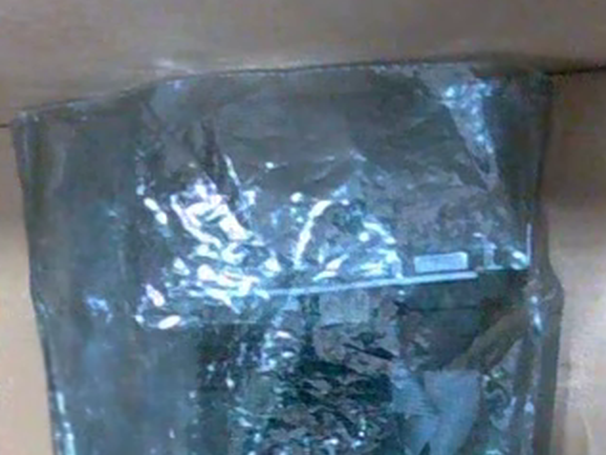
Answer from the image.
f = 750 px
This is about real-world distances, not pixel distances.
Estimate the distance that separates pixel [10, 400] and pixel [595, 144].
about 8.6 inches
Which has the lower depth value, pixel [0, 394] or pixel [595, 144]?
pixel [595, 144]
Quick check: how far is pixel [0, 394] from pixel [570, 88]?
about 8.8 inches
For this image, determine the depth of pixel [570, 88].
about 8.1 inches
So is pixel [10, 400] further from the camera than 6 inches, would you say? Write 1 for yes and 0 for no.
1
What is the depth value of pixel [599, 77]?
about 8.0 inches
